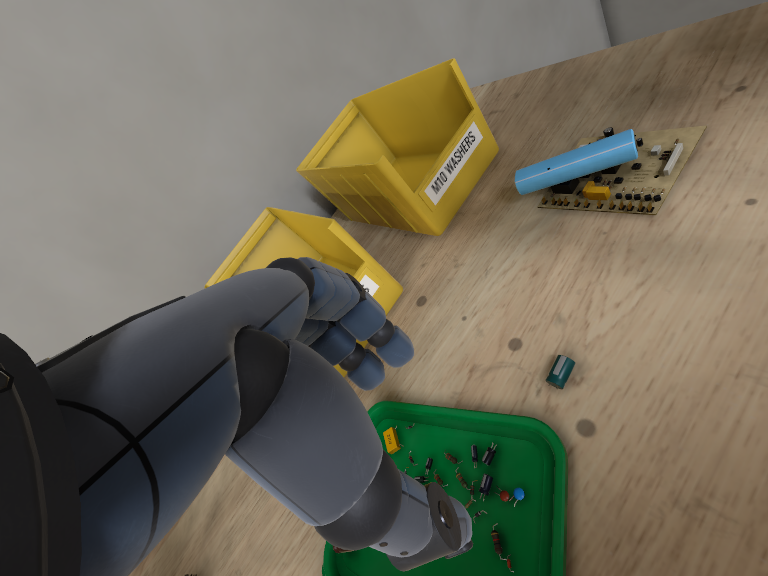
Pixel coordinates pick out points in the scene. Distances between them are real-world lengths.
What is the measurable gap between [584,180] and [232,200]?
51.4 cm

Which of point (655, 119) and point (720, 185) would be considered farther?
point (655, 119)

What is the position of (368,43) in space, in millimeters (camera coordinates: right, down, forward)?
(-29, -456, 645)

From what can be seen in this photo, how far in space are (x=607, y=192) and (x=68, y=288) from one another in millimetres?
675

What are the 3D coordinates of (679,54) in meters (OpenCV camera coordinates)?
(0.292, -0.231, 0.342)

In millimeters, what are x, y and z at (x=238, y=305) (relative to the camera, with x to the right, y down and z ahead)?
(-32, 4, 76)

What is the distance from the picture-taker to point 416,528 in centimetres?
8.7

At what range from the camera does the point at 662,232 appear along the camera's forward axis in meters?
0.26

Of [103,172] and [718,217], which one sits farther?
[103,172]

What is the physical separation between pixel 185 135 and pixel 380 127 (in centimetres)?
30.0

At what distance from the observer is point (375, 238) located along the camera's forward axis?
0.52 meters

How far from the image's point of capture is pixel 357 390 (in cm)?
36.9

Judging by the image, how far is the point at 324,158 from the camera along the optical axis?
0.55m

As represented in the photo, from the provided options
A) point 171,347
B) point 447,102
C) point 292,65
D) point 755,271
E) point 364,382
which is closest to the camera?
point 171,347

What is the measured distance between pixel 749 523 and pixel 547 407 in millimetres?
102

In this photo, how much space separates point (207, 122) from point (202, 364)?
600mm

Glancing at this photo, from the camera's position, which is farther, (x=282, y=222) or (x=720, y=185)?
(x=282, y=222)

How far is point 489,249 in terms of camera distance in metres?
0.36

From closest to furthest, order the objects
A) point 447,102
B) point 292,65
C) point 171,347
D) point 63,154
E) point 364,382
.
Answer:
point 171,347
point 364,382
point 447,102
point 63,154
point 292,65

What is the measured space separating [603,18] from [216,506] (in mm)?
1470

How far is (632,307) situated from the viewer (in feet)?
0.80

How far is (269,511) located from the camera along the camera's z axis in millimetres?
354

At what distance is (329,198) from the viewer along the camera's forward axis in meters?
0.55
